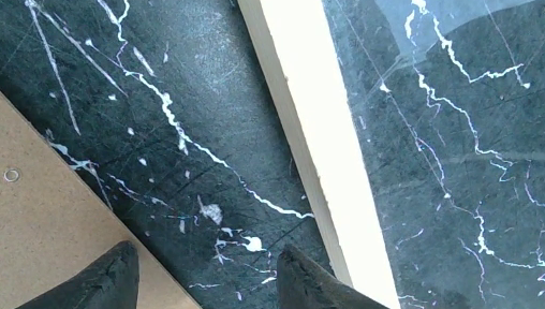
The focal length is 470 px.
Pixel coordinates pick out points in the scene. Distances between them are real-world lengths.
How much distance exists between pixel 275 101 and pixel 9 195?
81 millimetres

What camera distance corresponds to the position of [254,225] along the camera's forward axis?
0.535 ft

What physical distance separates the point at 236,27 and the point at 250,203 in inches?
2.29

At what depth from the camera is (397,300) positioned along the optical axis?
0.685ft

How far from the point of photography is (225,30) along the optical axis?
13.2cm

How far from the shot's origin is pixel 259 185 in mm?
157

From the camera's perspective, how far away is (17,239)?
128 millimetres

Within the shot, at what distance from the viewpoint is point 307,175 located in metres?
0.151

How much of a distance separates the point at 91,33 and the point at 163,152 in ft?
0.130

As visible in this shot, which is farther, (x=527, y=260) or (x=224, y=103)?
(x=527, y=260)

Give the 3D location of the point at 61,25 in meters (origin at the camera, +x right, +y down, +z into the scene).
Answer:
(-0.053, -0.033, 0.115)

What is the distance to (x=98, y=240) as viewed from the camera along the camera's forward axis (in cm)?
13.8

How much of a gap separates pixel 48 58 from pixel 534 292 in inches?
9.70

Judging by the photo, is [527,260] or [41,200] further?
[527,260]

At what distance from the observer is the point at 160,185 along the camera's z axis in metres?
0.143

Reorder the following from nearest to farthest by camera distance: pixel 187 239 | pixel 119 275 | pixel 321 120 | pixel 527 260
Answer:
pixel 119 275
pixel 321 120
pixel 187 239
pixel 527 260

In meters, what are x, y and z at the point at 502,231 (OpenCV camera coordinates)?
(0.099, 0.034, 0.213)

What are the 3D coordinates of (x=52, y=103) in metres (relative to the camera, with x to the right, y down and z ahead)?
(-0.060, -0.014, 0.121)

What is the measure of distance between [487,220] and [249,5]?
0.469 ft

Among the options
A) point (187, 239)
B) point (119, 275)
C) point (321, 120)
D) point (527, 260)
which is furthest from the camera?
point (527, 260)

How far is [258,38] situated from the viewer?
12.9 cm

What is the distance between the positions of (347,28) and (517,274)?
15.9 centimetres

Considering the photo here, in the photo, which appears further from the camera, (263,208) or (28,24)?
(263,208)
